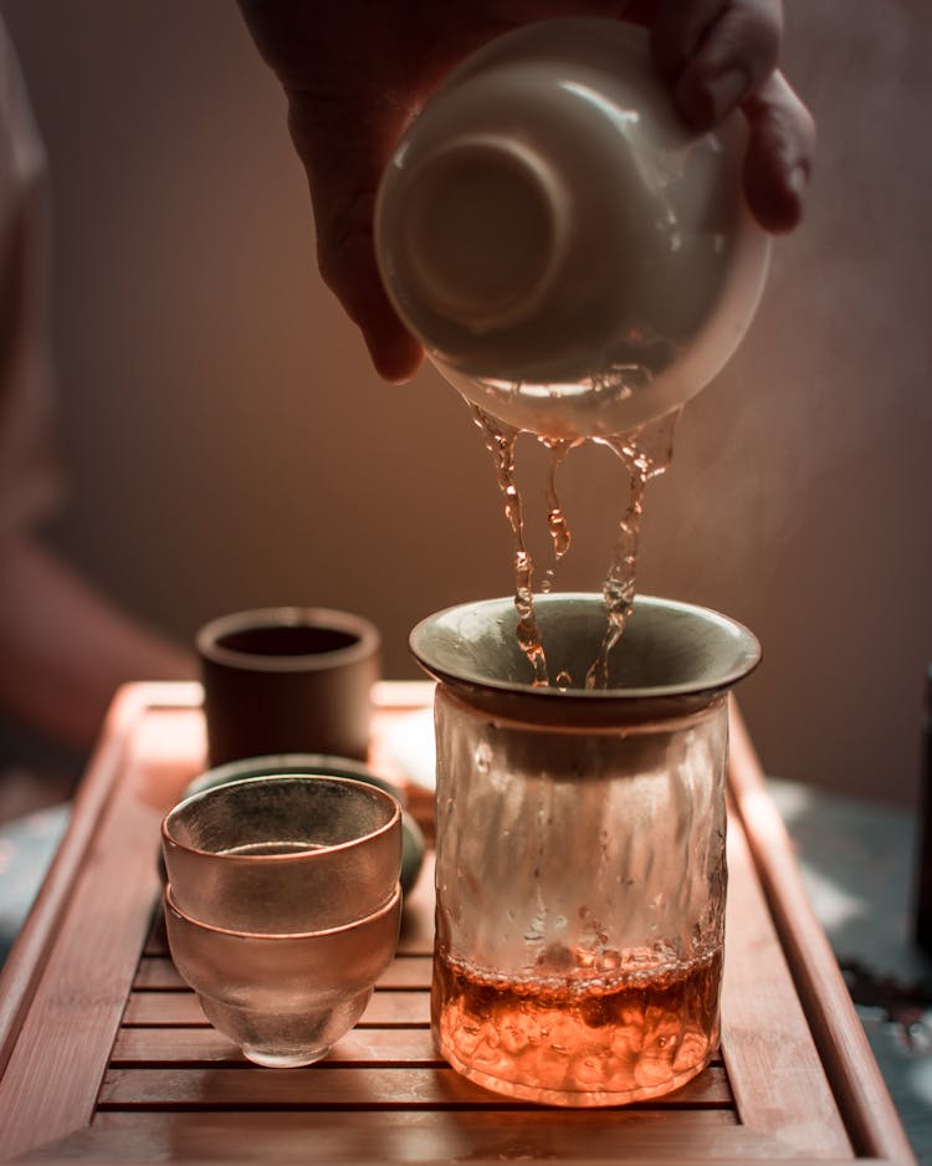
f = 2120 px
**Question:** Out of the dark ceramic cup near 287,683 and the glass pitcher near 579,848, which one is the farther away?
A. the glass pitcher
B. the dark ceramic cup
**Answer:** B. the dark ceramic cup

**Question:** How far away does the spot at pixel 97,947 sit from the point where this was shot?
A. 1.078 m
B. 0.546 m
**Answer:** B. 0.546 m

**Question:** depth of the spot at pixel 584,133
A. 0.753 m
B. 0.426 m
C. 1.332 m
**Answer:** B. 0.426 m

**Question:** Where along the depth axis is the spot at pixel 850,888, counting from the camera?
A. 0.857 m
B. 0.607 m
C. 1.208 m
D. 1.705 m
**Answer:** A. 0.857 m

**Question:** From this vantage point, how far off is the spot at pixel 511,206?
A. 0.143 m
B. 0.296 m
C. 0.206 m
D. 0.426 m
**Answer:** D. 0.426 m

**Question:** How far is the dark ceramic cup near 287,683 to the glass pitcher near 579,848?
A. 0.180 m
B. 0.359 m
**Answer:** A. 0.180 m

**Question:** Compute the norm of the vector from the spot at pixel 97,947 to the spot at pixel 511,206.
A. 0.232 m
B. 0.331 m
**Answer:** A. 0.232 m

